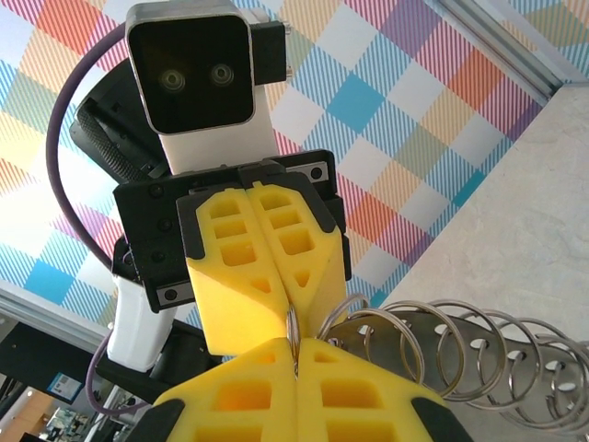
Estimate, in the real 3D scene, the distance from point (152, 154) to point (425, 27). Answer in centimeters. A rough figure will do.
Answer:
67 centimeters
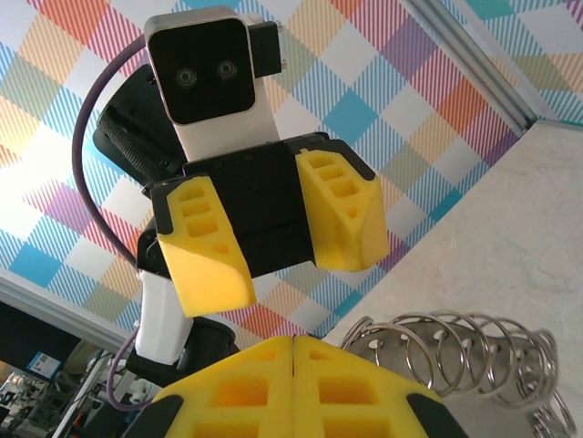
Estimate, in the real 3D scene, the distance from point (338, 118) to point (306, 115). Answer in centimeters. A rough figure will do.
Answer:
7 centimeters
